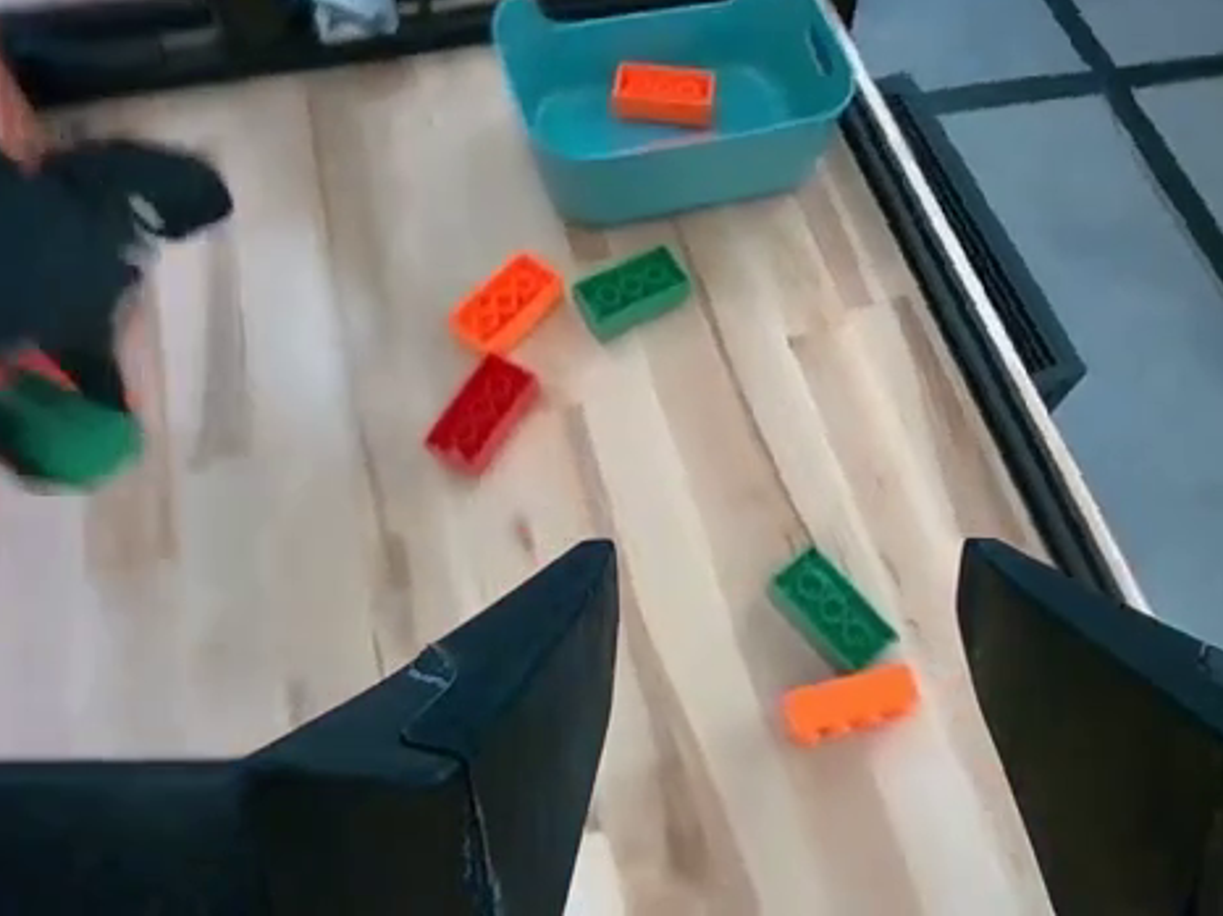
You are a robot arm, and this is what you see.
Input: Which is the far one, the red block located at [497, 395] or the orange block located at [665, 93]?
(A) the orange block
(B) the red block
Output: (A) the orange block
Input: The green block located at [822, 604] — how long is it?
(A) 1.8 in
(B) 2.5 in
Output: (B) 2.5 in
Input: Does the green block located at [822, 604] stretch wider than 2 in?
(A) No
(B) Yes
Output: (A) No
